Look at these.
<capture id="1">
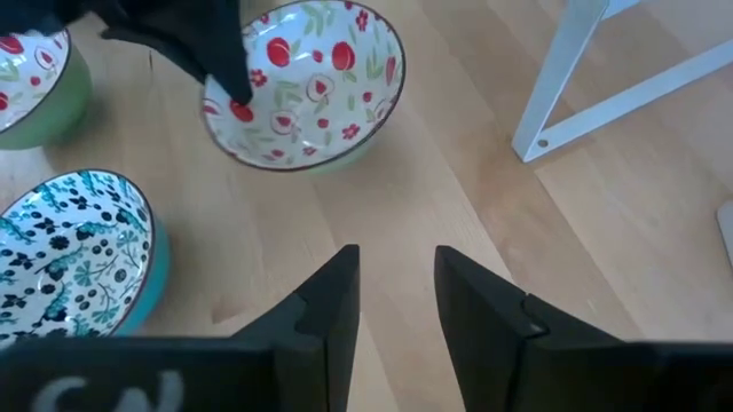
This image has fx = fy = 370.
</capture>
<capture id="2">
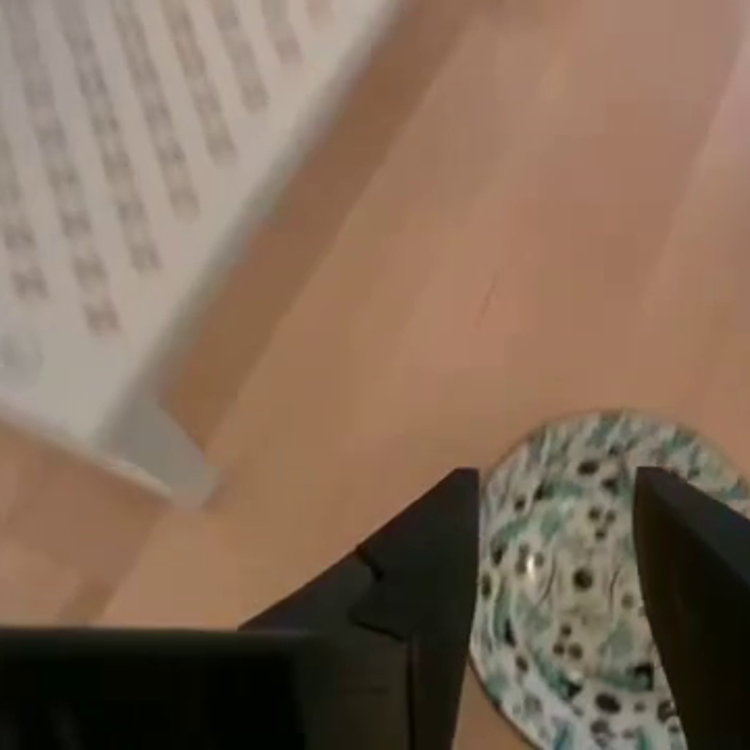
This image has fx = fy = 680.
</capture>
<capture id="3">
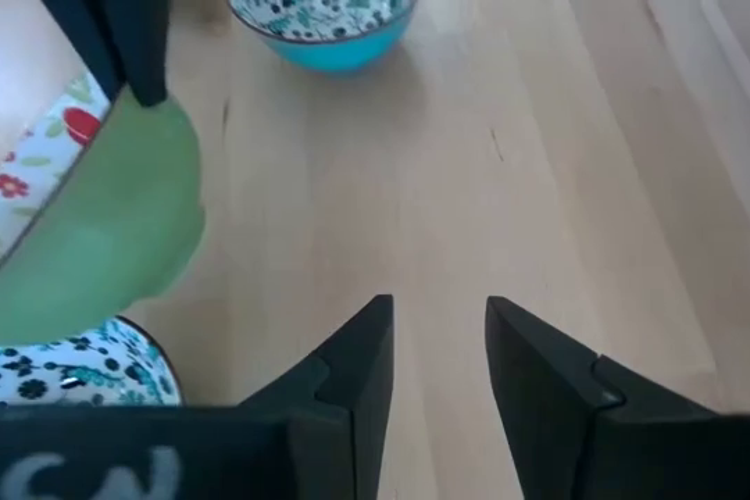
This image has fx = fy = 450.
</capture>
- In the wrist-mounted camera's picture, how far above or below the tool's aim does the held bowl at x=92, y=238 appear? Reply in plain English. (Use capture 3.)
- Go 0.015 meters up.
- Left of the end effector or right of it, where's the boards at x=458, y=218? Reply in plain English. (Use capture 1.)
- right
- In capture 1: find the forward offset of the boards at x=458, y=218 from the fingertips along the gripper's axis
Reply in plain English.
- That'd be 0.130 meters.
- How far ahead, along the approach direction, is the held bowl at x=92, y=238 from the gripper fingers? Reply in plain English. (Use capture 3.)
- It's 0.022 meters.
